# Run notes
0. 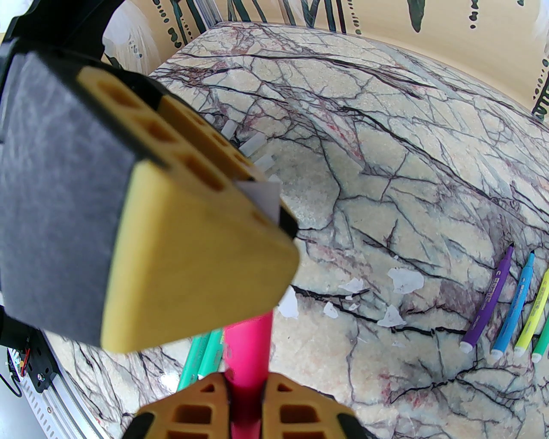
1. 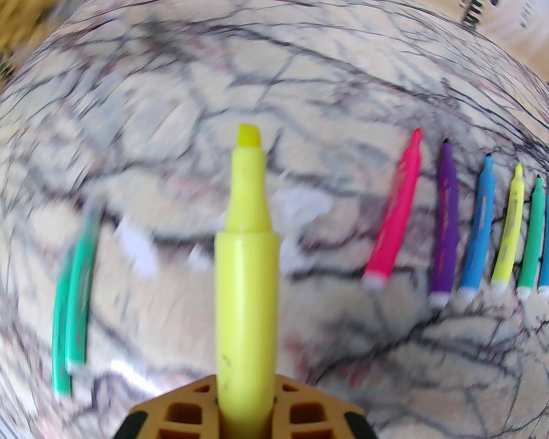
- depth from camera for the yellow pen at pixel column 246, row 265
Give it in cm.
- It's 6.3cm away.
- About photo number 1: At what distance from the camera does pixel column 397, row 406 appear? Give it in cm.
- The camera is 12.9cm from pixel column 397, row 406.
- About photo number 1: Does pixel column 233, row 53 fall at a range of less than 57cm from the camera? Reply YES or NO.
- YES
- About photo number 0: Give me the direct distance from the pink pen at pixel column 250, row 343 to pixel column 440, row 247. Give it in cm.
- 23.5cm or so.
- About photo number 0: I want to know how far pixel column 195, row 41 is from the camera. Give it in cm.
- Approximately 56.0cm.
